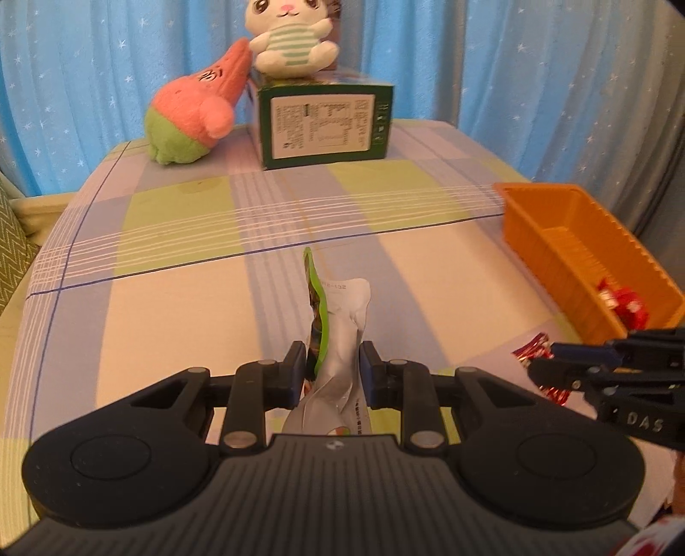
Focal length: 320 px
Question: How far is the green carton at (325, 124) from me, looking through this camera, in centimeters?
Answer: 43.2 centimeters.

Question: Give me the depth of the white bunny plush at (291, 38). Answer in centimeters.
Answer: Close to 35.6 centimeters.

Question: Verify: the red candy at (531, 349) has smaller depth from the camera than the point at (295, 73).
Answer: yep

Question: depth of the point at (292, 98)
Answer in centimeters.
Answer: That's 39.0 centimeters.

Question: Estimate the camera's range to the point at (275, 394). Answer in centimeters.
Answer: Somewhere near 9.4 centimeters.

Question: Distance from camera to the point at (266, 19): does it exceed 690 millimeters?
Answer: nope

